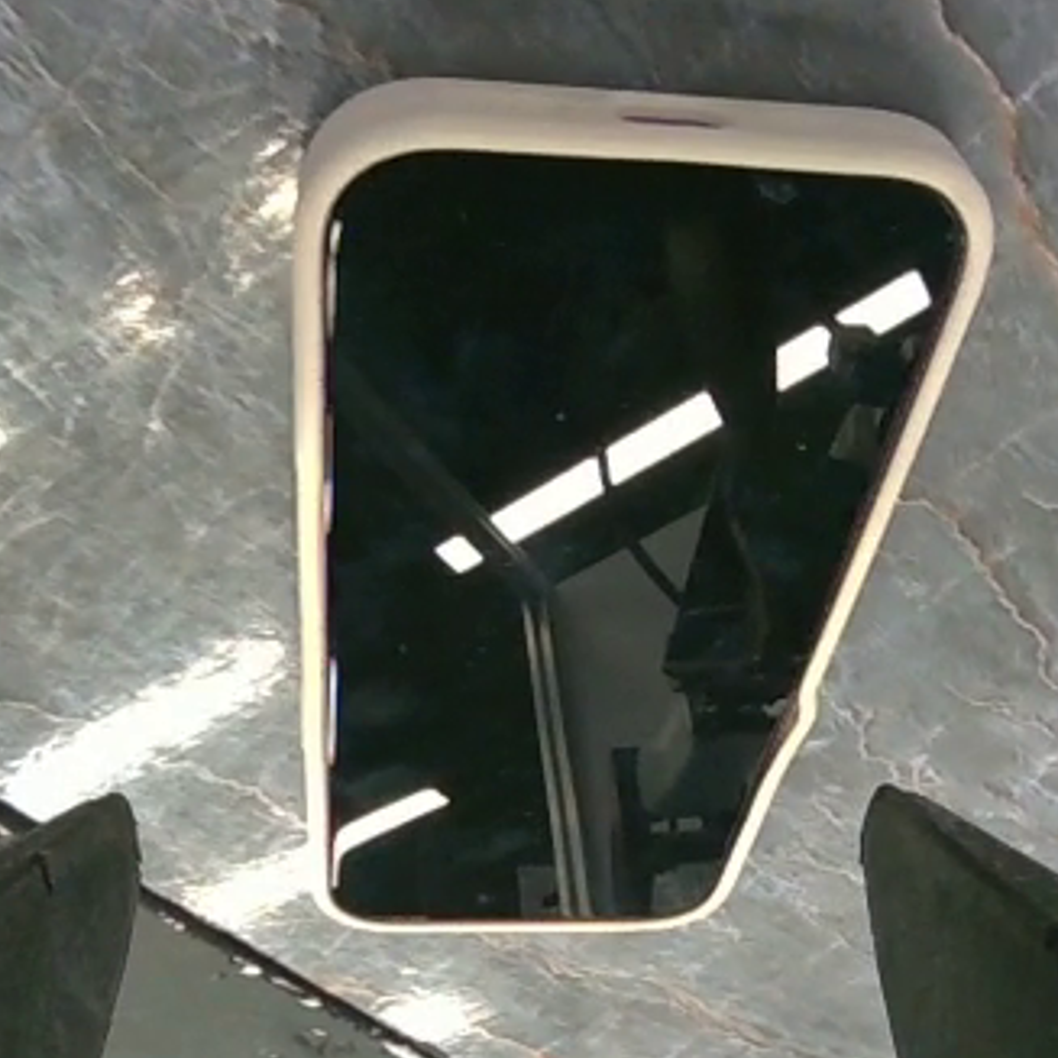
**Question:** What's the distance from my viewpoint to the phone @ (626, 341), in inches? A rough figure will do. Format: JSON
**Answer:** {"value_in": 6}

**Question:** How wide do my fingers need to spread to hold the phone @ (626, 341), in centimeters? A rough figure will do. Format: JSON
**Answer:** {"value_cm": 8}

